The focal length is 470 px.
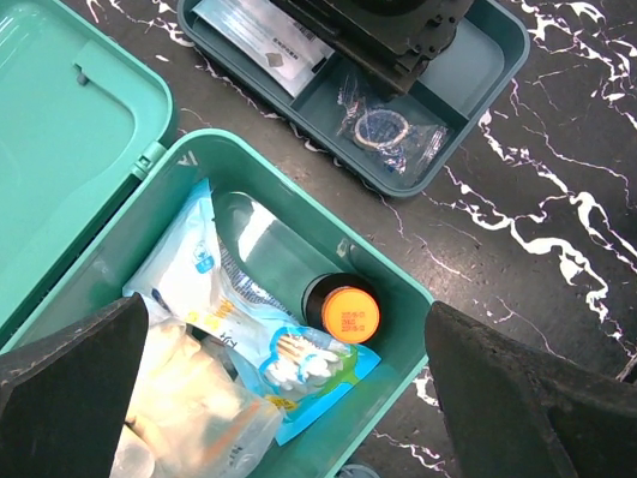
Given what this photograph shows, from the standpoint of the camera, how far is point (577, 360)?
0.35 meters

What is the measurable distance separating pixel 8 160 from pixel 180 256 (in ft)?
0.37

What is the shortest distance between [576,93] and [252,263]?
0.28 metres

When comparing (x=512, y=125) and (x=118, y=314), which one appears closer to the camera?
(x=118, y=314)

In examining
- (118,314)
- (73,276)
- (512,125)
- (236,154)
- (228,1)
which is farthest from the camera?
(512,125)

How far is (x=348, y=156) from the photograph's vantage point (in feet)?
1.06

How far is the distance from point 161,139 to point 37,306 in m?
0.10

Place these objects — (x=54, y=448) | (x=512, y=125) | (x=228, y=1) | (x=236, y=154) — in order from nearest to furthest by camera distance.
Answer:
1. (x=54, y=448)
2. (x=236, y=154)
3. (x=228, y=1)
4. (x=512, y=125)

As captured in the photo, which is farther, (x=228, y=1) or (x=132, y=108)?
(x=228, y=1)

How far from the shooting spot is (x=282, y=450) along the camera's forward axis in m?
0.30

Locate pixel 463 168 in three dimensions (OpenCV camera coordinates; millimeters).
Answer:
(108, -52, 358)

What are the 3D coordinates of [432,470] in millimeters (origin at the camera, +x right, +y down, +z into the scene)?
(82, 167, 341)

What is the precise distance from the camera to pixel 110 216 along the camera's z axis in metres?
0.23

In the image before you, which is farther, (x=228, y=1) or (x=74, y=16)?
(x=228, y=1)

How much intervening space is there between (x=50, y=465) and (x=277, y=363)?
18.0 centimetres

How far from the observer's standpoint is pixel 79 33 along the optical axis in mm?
255

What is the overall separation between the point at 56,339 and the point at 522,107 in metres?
0.36

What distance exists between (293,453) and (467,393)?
19.9cm

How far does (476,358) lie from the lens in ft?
0.36

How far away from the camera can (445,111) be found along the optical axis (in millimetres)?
345

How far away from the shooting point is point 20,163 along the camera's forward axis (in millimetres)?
254

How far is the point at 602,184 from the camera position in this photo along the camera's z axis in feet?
1.20

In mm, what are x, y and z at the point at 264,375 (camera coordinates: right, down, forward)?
(-31, 77, 264)
